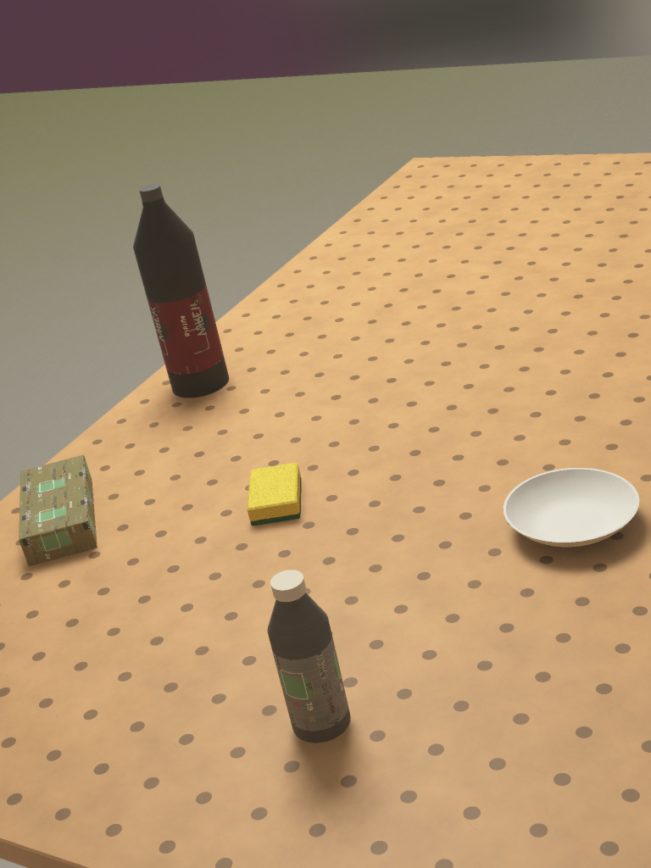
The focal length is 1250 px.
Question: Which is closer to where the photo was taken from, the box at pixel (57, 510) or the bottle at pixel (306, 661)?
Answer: bottle

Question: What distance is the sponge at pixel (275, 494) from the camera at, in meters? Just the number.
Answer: 1.52

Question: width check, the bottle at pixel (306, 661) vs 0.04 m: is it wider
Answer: yes

